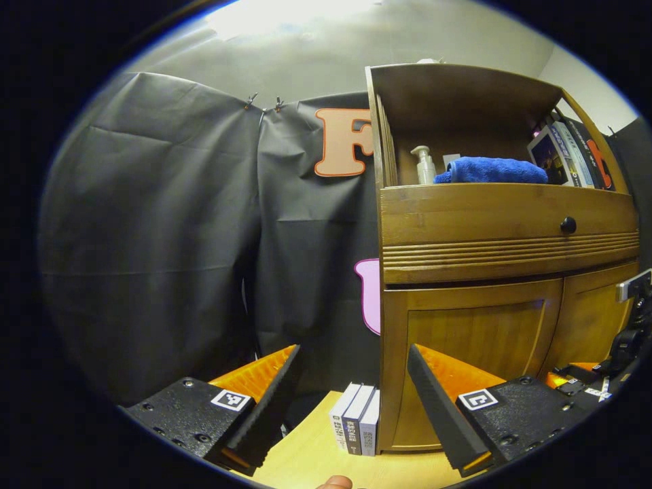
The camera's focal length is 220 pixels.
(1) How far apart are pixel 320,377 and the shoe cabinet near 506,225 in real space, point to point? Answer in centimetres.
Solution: 70.4 centimetres.
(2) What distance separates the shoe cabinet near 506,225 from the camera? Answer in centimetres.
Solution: 20.1 centimetres.
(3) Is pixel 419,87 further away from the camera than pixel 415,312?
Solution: Yep.
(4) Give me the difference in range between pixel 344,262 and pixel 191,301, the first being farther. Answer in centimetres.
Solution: 21.8 centimetres.
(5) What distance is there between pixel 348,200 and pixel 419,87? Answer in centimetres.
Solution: 43.7 centimetres.
